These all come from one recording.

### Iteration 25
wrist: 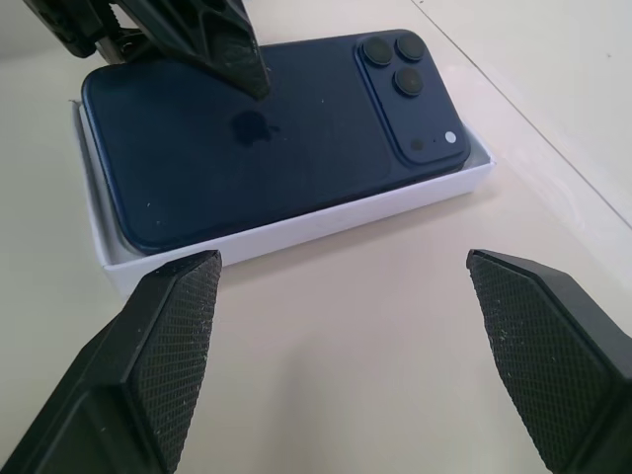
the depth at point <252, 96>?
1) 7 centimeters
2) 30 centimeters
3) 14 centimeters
3
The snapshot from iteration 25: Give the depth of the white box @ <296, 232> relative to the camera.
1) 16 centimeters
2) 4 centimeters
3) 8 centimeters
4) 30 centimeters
1
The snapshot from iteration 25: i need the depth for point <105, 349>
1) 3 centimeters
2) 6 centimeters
2

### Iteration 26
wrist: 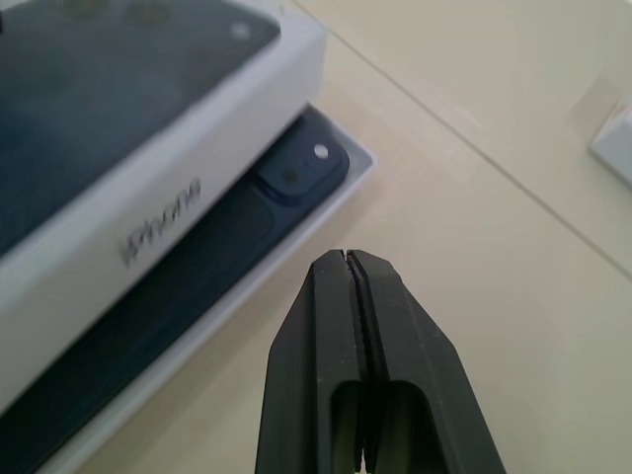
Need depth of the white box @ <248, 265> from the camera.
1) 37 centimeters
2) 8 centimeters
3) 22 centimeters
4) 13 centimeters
4
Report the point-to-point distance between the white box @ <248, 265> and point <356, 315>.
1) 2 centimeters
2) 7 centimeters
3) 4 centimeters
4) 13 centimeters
2
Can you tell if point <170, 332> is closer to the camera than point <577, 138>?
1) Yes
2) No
1
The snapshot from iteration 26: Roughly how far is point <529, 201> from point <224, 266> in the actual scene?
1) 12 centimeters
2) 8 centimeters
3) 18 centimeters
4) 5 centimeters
3
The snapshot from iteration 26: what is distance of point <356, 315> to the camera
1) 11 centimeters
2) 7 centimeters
2

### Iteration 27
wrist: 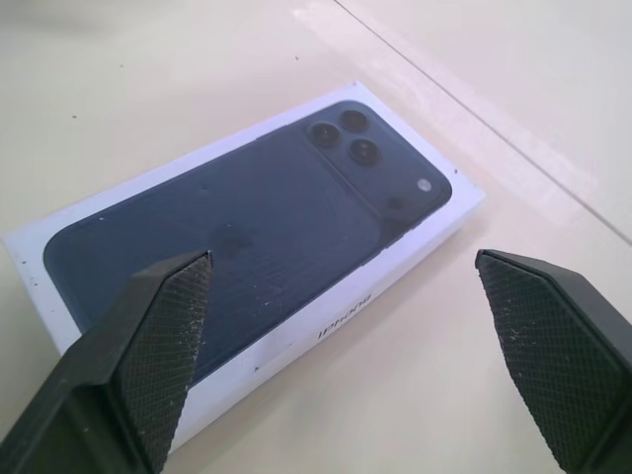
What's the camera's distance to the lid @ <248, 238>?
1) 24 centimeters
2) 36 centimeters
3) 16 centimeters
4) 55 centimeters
3
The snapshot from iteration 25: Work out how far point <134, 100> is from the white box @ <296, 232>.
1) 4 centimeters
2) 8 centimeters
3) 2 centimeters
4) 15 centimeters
2
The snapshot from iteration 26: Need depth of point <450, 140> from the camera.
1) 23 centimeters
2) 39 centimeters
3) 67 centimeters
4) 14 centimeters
1
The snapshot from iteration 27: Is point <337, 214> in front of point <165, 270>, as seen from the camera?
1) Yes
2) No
2
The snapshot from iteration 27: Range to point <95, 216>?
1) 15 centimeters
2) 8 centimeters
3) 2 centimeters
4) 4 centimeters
1
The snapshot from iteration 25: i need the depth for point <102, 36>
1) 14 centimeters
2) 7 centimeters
1
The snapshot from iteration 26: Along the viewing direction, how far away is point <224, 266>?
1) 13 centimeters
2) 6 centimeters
1
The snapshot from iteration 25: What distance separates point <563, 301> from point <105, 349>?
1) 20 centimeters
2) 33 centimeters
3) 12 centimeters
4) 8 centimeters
4
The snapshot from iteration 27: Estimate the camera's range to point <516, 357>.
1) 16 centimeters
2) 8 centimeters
2
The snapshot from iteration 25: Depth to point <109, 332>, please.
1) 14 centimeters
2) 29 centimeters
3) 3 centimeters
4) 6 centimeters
4
